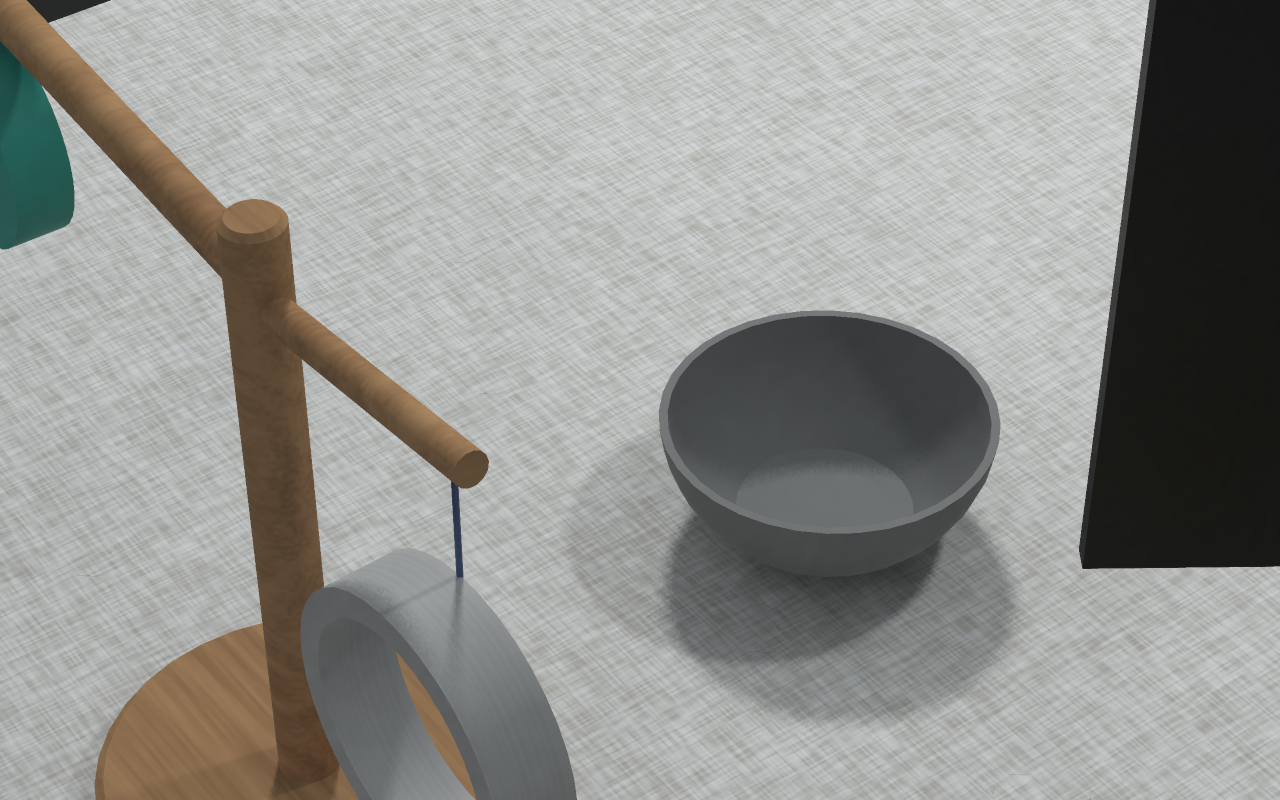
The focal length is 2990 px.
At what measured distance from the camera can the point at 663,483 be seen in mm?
1041

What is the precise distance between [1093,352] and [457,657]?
1.353 feet

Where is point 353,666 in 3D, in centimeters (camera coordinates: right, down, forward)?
(-7.8, 7.3, 81.7)

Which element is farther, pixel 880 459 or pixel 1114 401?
pixel 880 459

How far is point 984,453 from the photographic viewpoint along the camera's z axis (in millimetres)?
997

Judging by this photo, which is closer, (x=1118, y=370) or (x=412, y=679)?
(x=1118, y=370)

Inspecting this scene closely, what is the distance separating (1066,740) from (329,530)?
0.26 meters

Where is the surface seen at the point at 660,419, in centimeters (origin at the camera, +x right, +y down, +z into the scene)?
(0.7, 0.7, 99.7)

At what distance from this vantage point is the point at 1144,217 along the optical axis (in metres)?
0.77

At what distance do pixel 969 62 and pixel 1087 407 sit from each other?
221 mm

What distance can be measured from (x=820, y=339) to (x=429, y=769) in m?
0.28

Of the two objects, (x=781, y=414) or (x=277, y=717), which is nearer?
(x=277, y=717)

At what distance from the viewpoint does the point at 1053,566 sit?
1.01 meters

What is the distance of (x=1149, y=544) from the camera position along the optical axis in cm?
84.3

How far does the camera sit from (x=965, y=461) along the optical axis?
1.01 m

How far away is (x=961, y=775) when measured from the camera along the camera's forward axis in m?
0.94

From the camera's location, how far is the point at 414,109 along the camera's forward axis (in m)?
1.21

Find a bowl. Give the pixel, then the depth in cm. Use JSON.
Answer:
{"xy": [828, 439], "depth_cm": 104.8}
